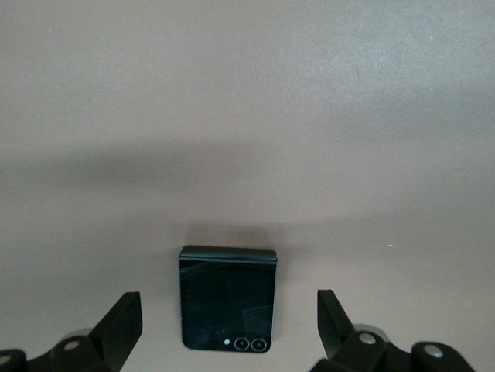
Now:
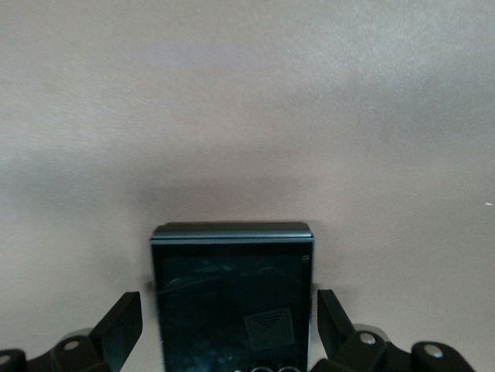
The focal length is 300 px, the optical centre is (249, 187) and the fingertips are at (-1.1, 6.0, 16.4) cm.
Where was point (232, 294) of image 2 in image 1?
[227, 292]
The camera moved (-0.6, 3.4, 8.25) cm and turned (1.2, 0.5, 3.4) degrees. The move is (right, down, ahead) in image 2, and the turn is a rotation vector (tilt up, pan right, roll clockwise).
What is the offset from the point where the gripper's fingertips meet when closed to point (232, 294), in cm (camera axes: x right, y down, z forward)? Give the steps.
Same point in image 1: (227, 292)
Lens distortion: small
With the camera's turn undone = (227, 292) rotated by (-1.2, -0.5, -3.4) degrees = (231, 300)
Shift in y = 300 - 294 = 6 px, too small to triangulate
Estimated depth ≈ 13.3 cm
Right of the camera = (x - centre x) × depth / focal length = (232 - 249) × 13.3 / 300 = -0.8 cm
Down from the camera = (y - centre y) × depth / focal length = (294 - 187) × 13.3 / 300 = 4.7 cm
From the fingertips = (right, down, depth) - fingertips = (-0.8, 4.7, 13.3) - (-1.1, 6.0, 16.4) = (0.3, -1.3, -3.1) cm
Is that point where the fingertips would close? maybe
